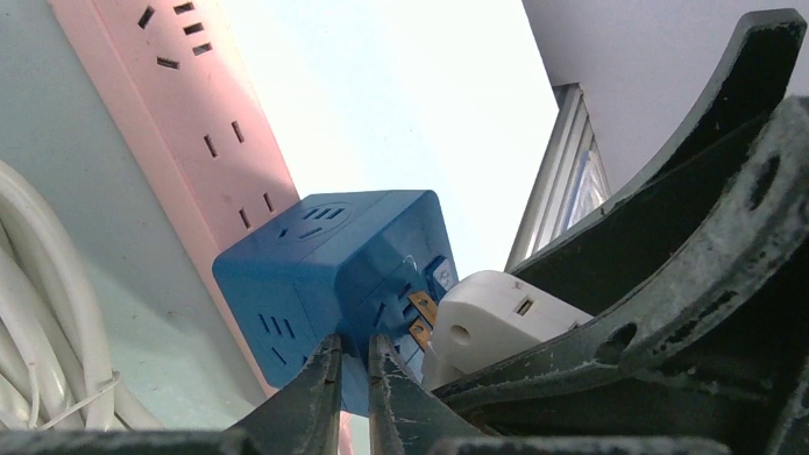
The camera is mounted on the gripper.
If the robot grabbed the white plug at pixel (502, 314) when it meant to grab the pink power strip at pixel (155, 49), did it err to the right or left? right
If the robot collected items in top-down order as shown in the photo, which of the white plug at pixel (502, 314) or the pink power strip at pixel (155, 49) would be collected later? the white plug
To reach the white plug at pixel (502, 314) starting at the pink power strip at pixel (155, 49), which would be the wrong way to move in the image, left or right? left
